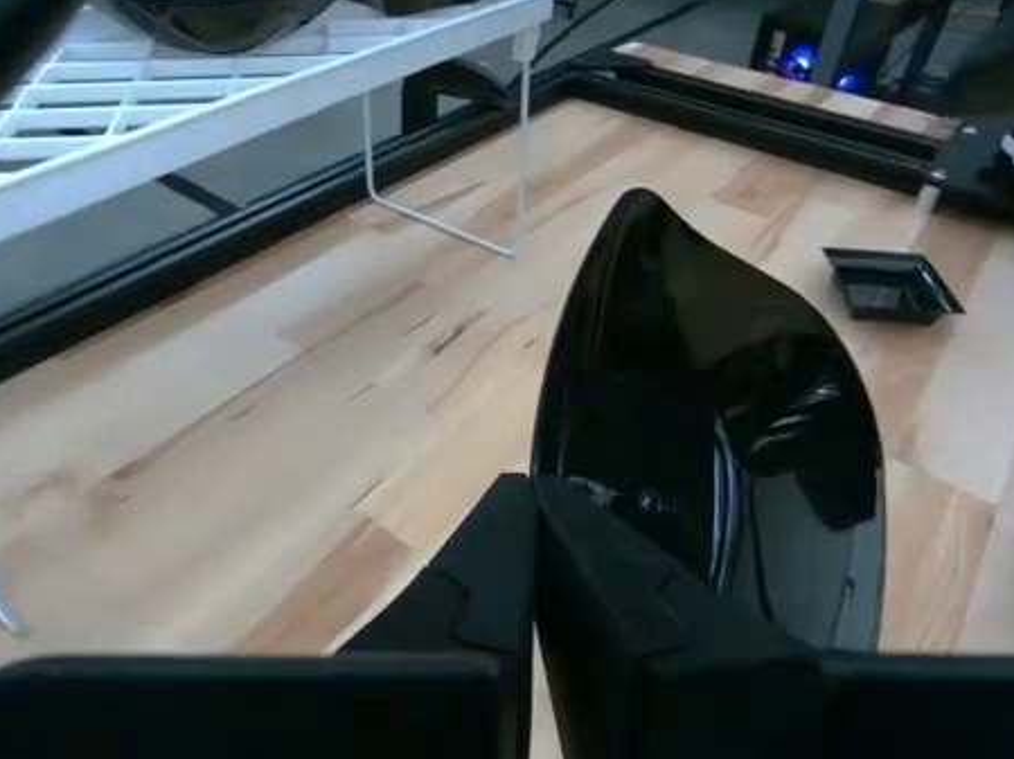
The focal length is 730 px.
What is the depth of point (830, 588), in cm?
15.5
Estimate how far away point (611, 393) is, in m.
0.134
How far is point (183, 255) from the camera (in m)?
0.422
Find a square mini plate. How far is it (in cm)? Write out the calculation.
Position in the image: (891, 284)
Opposite edges: (837, 284), (949, 291)
Size in the image = sqrt((949 - 837)^2 + (291 - 284)^2) = 112 px
Real size ≈ 6.1 cm
Depth = focal length * real size / size in the image = 730 * 6.1 / 112 = 39.8 cm
